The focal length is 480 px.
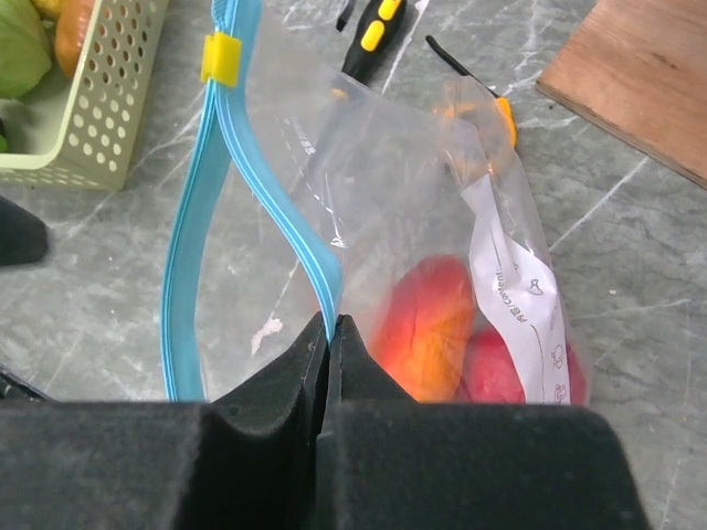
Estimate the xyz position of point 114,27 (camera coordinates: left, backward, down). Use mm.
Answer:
(180, -356, -179)

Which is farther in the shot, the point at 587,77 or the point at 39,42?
the point at 39,42

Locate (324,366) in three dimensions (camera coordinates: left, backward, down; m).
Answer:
(0.006, -0.102, 0.022)

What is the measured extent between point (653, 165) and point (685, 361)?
135mm

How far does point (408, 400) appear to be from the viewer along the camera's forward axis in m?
0.08

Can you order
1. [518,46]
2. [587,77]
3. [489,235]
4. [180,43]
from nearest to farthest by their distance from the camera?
1. [489,235]
2. [587,77]
3. [518,46]
4. [180,43]

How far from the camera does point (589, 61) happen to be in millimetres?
345

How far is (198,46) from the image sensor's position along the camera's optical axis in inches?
16.58

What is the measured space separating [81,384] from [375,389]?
14.58 inches

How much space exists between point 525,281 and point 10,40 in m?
0.43

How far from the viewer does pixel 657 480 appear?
0.29 meters

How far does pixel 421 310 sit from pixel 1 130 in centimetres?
40.2

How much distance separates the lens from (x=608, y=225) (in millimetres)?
331

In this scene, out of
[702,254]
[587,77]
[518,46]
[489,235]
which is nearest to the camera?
[489,235]

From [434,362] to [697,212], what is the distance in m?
0.22

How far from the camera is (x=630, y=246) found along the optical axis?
0.33 metres

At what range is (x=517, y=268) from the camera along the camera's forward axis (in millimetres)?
216

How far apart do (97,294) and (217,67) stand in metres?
0.31

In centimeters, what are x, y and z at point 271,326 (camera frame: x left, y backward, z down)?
(6.2, -35.8, 4.6)

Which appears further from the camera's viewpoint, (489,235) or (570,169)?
(570,169)

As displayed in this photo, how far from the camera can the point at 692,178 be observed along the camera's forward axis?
324mm

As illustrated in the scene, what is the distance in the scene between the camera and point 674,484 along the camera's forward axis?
0.29 m

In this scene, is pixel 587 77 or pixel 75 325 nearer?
pixel 587 77
